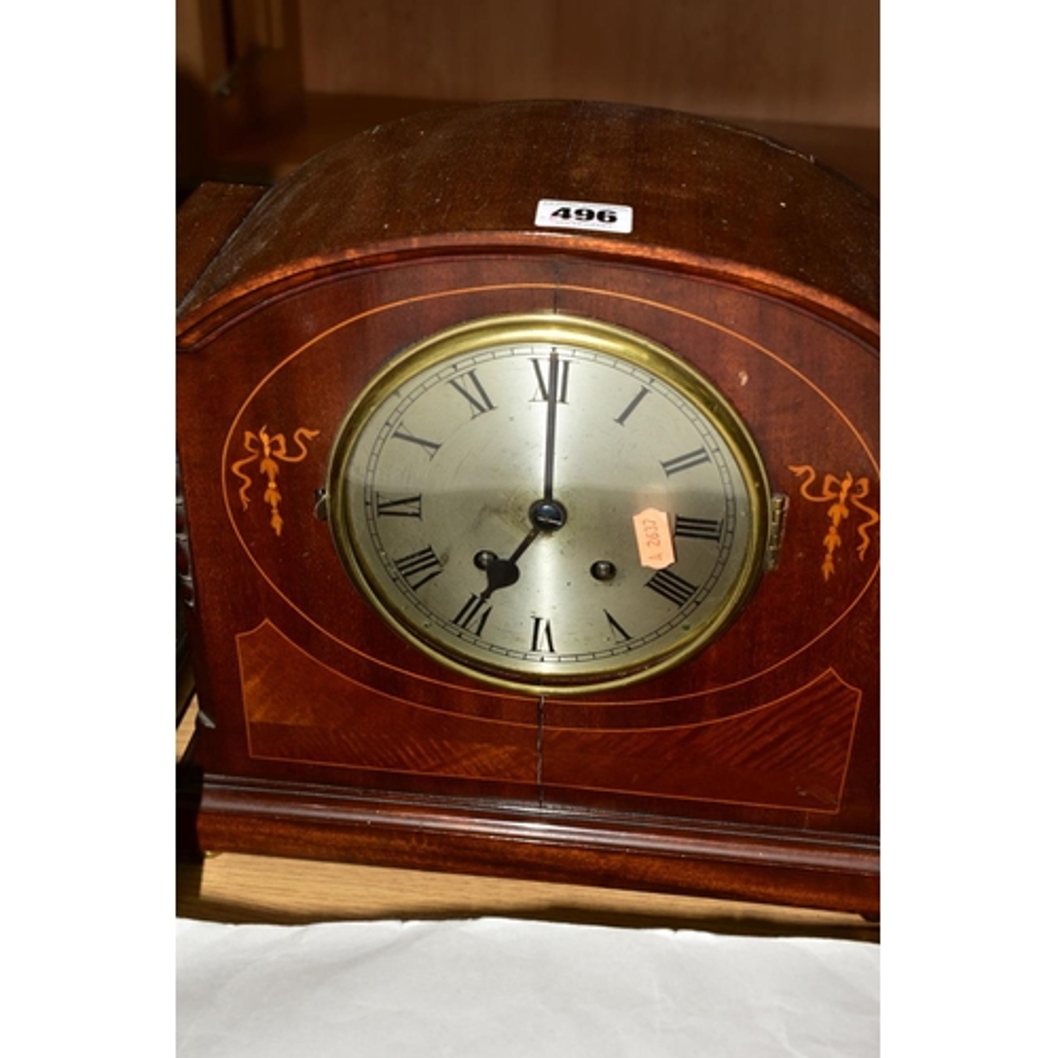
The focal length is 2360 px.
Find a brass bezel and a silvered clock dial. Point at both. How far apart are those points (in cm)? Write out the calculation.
Brass bezel: pixel (595, 343), depth ≈ 78.6 cm
Silvered clock dial: pixel (549, 502), depth ≈ 81.6 cm
Offset in the image plane ≈ 5.5 cm
Depth offset = 81.6 - 78.6 = 3.0 cm
Straight-line distance = √(offset in the image plane² + depth offset²) = √(5.5² + 3.0²) = 6.3 cm
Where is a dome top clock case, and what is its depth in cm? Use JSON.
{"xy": [540, 508], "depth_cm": 81.8}
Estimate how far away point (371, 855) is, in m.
0.911
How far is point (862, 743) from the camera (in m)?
0.863
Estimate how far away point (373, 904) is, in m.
0.910
